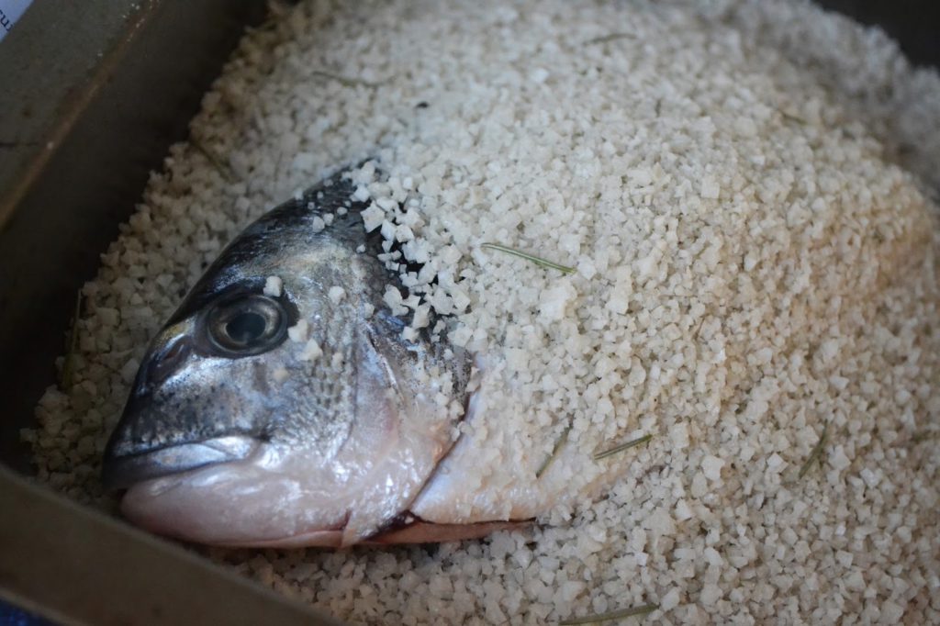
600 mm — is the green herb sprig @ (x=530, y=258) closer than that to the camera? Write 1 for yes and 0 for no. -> 1
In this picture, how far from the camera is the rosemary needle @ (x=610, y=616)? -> 256 mm
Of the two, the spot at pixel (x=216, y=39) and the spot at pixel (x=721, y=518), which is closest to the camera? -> The spot at pixel (x=721, y=518)
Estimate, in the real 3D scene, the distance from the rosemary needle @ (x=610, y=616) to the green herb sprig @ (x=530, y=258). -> 68 mm
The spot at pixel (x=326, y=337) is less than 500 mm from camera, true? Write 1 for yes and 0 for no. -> 1
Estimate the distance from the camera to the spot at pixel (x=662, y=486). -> 263 mm
